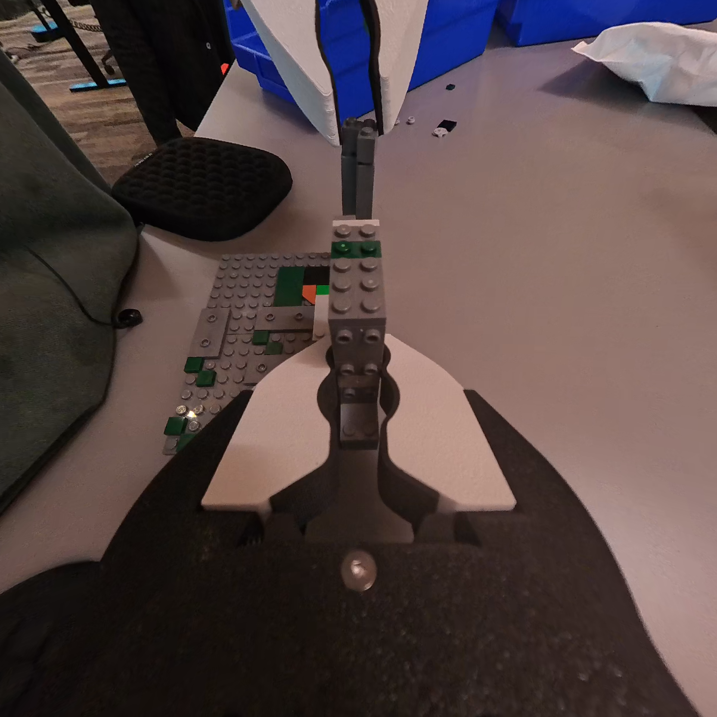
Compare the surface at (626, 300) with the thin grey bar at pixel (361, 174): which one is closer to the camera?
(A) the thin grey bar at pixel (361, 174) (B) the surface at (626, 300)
A
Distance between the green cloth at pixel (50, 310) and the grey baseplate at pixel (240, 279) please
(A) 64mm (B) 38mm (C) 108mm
C
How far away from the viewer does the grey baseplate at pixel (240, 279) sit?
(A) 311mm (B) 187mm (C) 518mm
B
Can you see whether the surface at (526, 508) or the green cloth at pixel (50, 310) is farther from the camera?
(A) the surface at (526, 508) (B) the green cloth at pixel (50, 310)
B
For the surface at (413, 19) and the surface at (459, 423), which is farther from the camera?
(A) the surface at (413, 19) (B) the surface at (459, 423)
A
